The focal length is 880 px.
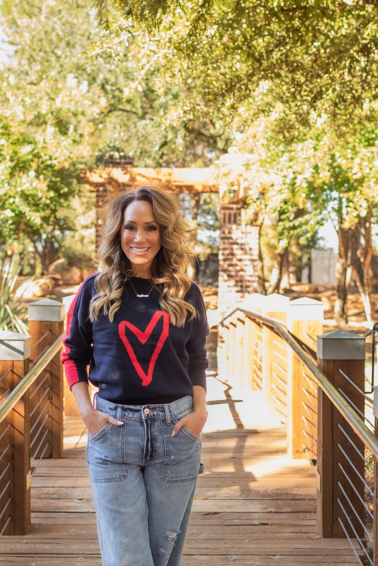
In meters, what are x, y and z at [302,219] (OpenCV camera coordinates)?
(2.13, -1.19, 16.74)

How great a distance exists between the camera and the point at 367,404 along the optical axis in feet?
32.6

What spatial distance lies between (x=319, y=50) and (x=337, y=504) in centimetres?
379

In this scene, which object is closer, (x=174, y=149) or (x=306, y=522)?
(x=306, y=522)

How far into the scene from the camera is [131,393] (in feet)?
8.38

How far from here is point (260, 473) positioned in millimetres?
5527

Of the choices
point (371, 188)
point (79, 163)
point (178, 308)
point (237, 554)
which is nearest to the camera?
point (178, 308)

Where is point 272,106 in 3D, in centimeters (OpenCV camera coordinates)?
(76, -163, 823)

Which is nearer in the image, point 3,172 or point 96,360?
point 96,360

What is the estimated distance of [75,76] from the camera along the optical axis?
17614 millimetres

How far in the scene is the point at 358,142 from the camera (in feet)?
44.0

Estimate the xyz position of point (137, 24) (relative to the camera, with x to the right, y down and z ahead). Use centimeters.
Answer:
(-26, -132, 453)

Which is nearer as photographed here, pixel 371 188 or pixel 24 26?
pixel 371 188

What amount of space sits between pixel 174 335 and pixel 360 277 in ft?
70.4

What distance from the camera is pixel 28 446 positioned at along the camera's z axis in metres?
4.36

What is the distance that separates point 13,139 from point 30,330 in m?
8.76

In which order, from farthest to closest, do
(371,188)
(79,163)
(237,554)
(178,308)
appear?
(79,163) → (371,188) → (237,554) → (178,308)

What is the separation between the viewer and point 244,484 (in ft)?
17.4

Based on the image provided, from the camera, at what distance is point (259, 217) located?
608 inches

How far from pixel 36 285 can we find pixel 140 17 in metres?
13.6

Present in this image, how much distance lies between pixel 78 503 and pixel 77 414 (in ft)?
9.09

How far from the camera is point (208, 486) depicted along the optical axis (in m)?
5.28

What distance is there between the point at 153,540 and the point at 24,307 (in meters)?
9.93
